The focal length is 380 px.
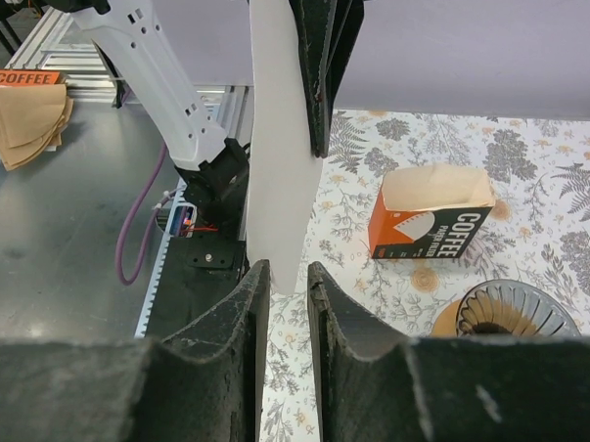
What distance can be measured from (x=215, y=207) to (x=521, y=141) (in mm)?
552

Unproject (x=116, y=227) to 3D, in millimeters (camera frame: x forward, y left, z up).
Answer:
(602, 282, -10)

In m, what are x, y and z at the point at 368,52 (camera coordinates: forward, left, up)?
(0.699, -0.134, 0.308)

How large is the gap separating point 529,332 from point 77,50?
39.17 inches

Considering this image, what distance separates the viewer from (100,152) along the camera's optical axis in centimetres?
69.0

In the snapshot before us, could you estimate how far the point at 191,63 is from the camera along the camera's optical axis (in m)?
0.748

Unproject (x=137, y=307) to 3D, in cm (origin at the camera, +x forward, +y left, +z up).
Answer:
(52.9, 22.0, -12.1)

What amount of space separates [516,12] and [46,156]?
2.769 feet

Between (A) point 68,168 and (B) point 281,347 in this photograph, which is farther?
(A) point 68,168

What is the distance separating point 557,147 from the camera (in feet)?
2.223

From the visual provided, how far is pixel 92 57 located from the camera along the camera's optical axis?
83.6 cm

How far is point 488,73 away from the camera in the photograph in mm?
719

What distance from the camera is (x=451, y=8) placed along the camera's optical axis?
0.625 meters

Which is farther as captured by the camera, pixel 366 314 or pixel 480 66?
pixel 480 66

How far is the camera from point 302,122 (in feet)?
0.544

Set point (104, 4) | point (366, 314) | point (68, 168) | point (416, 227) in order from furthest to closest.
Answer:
point (68, 168)
point (416, 227)
point (104, 4)
point (366, 314)

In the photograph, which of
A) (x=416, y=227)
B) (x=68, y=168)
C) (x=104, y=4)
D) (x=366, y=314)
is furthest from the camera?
(x=68, y=168)

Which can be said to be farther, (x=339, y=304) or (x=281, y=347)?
(x=281, y=347)

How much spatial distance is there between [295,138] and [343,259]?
41.9 cm

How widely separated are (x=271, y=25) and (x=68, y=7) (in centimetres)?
29.3

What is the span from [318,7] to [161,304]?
1.550ft

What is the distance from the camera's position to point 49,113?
692mm

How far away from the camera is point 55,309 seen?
530mm
